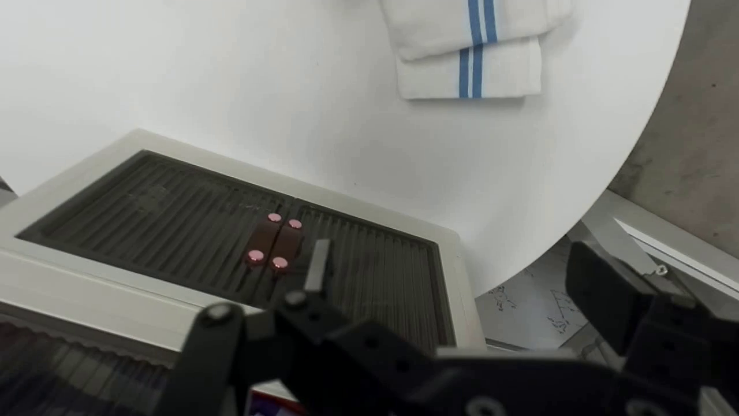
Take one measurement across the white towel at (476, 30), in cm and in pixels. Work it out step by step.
True size ≈ 16.4 cm
Edge pixels: (388, 30), (548, 30)
Apparent size = 548 - 388 = 160 px
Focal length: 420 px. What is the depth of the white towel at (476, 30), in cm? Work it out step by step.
Distance from the camera = focal length × true size / apparent size = 420 × 16.4 / 160 = 43.0 cm
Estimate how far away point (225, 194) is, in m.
0.509
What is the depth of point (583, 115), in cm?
52.9
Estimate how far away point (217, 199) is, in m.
0.497
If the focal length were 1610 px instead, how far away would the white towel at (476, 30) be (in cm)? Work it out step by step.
Distance from the camera = focal length × true size / apparent size = 1610 × 16.4 / 160 = 165.0 cm
